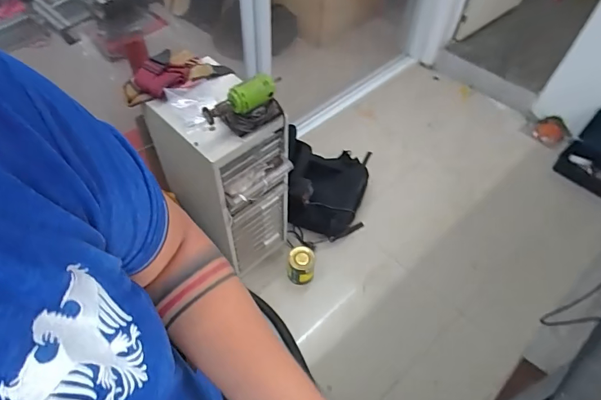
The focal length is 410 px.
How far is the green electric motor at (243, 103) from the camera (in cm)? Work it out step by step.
Opposite edges: (205, 119), (274, 82)
Actual size ≈ 21.0 cm
Size in the image = √((274 - 205)² + (119 - 82)²) = 78 px
Distance from the camera = focal length × actual size / size in the image = 410 × 21.0 / 78 = 110.4 cm
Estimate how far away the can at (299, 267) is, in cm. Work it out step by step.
Opposite edges: (301, 245), (301, 285)
Actual size ≈ 16.0 cm
Size in the image = 285 - 245 = 40 px
Distance from the camera = focal length × actual size / size in the image = 410 × 16.0 / 40 = 164.0 cm
